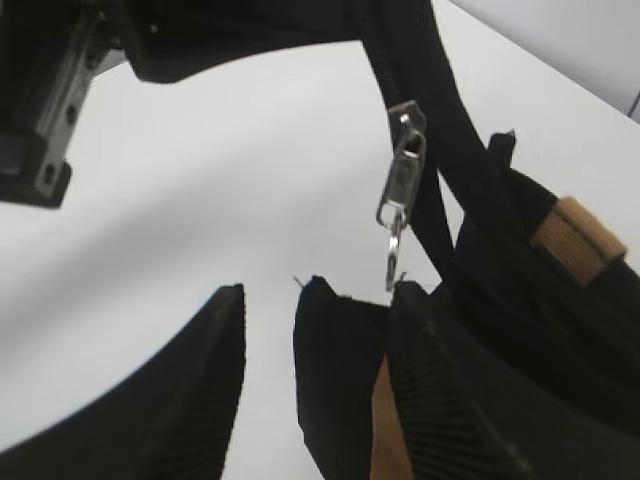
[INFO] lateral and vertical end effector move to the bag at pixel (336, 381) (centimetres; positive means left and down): (-0.7, 5.4)
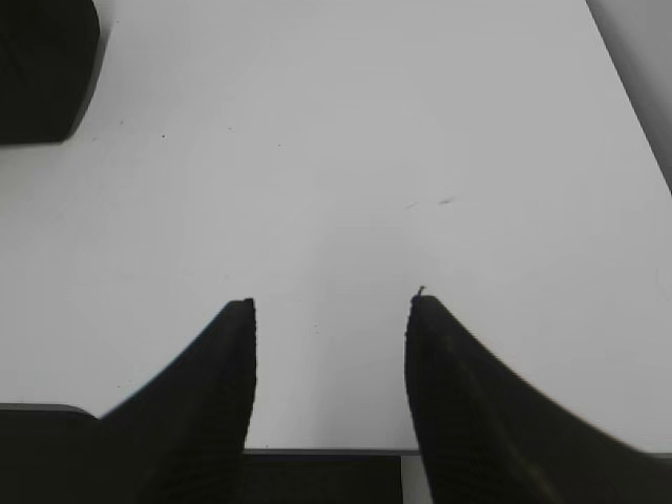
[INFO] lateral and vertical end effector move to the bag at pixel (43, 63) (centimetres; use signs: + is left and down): (21.2, -2.7)
